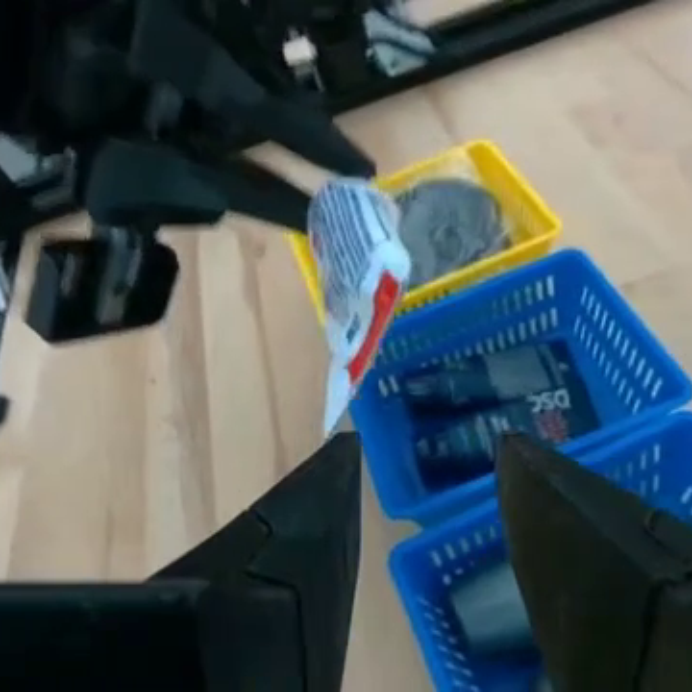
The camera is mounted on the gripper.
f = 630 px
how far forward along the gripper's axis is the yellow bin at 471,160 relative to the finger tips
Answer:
35.2 centimeters
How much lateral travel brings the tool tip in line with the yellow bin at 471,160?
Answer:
6.1 centimeters right
